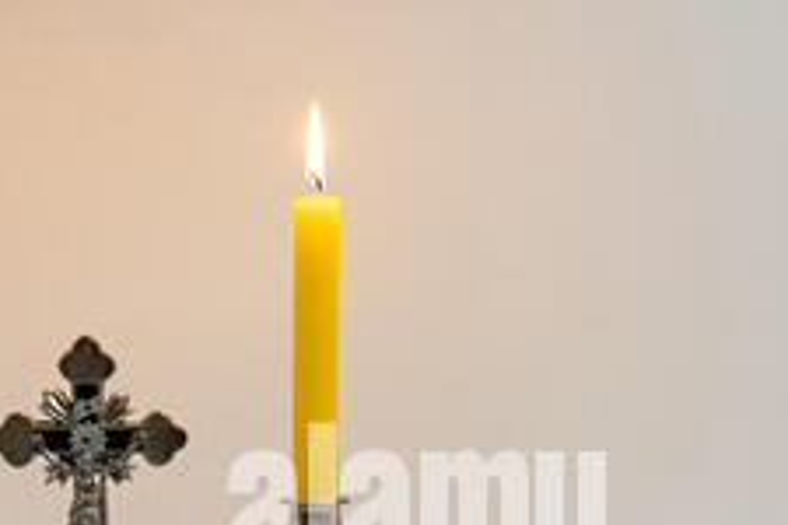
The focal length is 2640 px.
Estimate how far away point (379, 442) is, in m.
1.420
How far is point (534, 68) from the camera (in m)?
1.398
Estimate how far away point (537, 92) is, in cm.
139.9
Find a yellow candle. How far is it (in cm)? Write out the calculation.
Location: (316, 334)
Opposite edges: (316, 106), (316, 498)
Size in the image = 498 - 106 = 392 px
Real size ≈ 17.1 cm
Distance from the camera = focal length × real size / size in the image = 2640 × 17.1 / 392 = 115.2 cm
